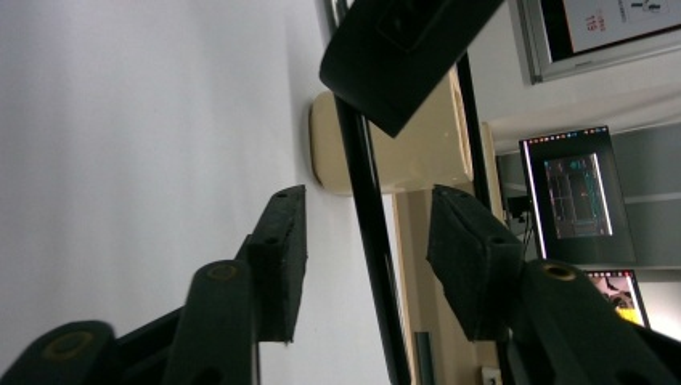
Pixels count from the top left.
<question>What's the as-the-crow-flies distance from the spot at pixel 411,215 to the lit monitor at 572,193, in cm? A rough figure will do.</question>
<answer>74 centimetres</answer>
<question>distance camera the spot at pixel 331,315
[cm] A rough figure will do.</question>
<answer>26 centimetres</answer>
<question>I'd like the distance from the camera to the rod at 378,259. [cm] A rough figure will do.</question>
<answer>10 centimetres</answer>
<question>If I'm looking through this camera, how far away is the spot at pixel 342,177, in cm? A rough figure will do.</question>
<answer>25 centimetres</answer>
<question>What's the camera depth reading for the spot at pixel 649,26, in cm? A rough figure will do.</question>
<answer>114 centimetres</answer>
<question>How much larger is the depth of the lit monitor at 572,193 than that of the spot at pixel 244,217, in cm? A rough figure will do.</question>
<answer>136 centimetres</answer>
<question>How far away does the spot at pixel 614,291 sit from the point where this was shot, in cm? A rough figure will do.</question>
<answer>144 centimetres</answer>
